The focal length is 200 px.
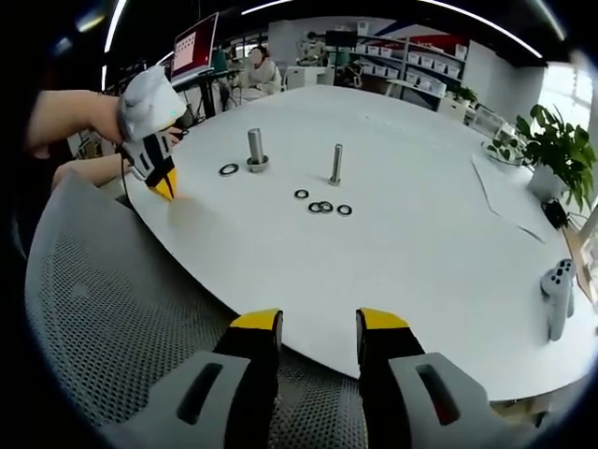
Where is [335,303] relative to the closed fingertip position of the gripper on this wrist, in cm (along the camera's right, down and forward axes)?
(1.1, 1.5, 3.7)

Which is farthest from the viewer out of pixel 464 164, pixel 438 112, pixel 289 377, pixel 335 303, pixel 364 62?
pixel 364 62

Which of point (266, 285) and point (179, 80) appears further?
point (179, 80)

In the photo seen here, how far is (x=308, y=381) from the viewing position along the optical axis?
11.7cm

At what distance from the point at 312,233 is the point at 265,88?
235.4 cm

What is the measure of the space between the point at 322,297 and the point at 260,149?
23.4cm

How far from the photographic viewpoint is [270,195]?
0.263m

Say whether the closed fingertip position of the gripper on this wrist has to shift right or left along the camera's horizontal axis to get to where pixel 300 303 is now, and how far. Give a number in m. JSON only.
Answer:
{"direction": "left", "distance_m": 0.020}

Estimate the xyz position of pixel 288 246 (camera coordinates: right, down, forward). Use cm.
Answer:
(-2.3, 2.4, 20.7)

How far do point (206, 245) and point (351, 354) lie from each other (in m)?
0.188

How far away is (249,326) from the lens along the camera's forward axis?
8.5 centimetres

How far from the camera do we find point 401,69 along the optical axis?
3134 mm

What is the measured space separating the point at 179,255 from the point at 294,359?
0.553ft

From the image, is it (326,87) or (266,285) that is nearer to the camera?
(266,285)

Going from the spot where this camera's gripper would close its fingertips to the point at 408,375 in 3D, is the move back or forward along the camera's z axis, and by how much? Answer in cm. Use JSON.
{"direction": "back", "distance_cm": 8.1}

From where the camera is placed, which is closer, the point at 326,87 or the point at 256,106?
the point at 256,106

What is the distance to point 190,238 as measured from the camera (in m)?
0.210

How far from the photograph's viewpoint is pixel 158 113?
0.134 metres

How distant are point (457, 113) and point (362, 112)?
2406mm

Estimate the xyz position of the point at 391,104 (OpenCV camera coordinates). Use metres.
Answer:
(0.379, -0.556, 0.741)

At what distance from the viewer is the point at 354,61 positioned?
3.390 m

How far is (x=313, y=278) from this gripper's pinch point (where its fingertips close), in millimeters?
55

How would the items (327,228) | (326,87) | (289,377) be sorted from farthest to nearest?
(326,87), (327,228), (289,377)

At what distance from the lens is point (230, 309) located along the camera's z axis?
15.8 cm

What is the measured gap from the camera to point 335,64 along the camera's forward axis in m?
2.759

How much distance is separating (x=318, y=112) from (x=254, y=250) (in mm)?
504

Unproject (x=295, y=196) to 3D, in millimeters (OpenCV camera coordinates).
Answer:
(-20, -36, 262)
